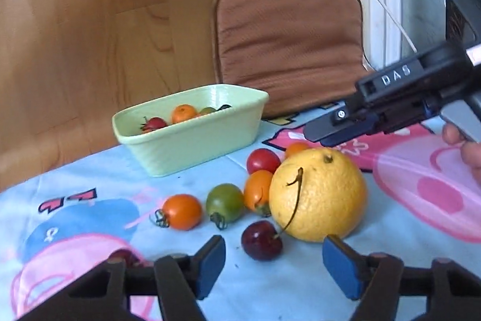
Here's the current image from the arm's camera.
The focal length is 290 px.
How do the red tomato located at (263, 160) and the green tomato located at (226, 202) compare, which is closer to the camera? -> green tomato
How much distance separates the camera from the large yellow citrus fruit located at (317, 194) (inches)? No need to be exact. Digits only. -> 7
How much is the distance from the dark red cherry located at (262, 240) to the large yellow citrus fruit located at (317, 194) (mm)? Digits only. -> 44
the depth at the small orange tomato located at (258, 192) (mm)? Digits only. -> 215
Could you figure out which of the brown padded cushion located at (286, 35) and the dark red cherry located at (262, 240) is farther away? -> brown padded cushion
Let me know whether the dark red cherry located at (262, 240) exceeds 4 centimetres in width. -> no
